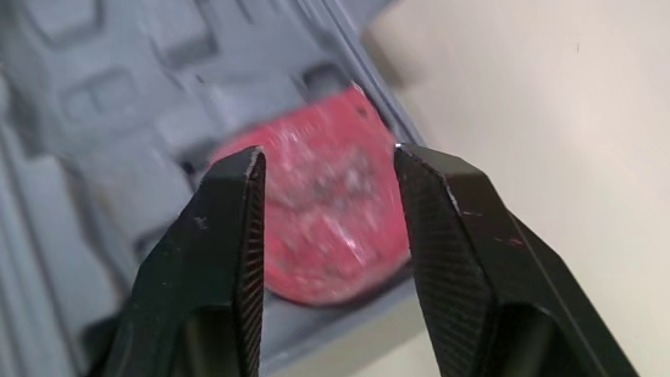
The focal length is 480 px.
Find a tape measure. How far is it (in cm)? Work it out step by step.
Pixel: (319, 206)
Endpoints: (284, 113), (366, 292)
Size in the image = √((366 − 284)² + (292 − 113)²) = 197 px
Real size ≈ 5.9 cm
Distance = focal length × real size / size in the image = 480 × 5.9 / 197 = 14.4 cm
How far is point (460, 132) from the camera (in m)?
0.181
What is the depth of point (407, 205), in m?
0.094
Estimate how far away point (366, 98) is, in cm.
16.7
